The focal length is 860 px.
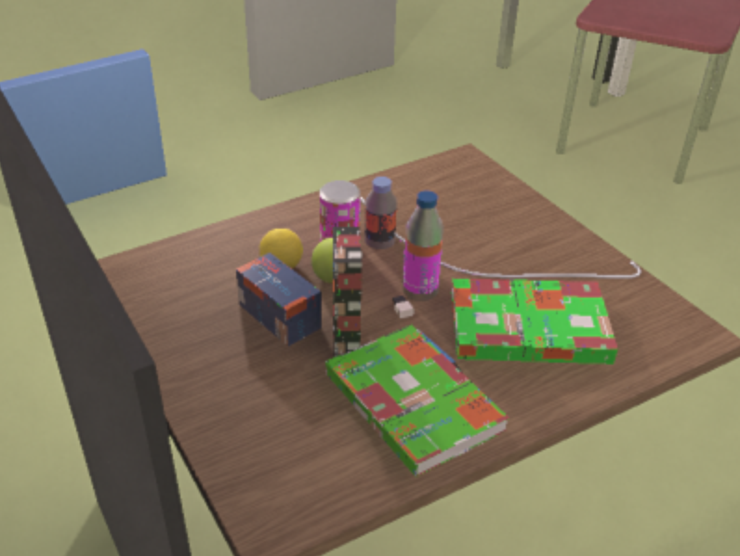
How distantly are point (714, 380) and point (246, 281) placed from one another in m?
1.329

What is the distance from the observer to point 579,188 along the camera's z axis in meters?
2.780

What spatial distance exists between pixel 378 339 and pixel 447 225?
34.9 centimetres

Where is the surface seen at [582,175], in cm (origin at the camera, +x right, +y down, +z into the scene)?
(68.2, -32.9, 284.1)

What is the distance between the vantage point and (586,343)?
4.132 feet

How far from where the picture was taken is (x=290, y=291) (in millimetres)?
1266

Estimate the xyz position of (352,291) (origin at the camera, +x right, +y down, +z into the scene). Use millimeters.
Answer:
(-25, 18, 1182)

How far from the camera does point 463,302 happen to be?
132.4 centimetres

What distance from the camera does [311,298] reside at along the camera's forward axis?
4.132ft

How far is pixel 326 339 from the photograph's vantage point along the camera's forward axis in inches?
50.93

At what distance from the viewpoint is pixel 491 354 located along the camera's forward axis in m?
1.261

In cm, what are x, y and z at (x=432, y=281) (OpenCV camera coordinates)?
(9.6, 0.6, 135.0)

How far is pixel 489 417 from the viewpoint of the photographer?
3.765ft

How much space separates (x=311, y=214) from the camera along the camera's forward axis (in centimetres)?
155.2

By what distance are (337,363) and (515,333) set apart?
0.873ft

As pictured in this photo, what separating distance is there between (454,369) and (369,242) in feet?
1.121
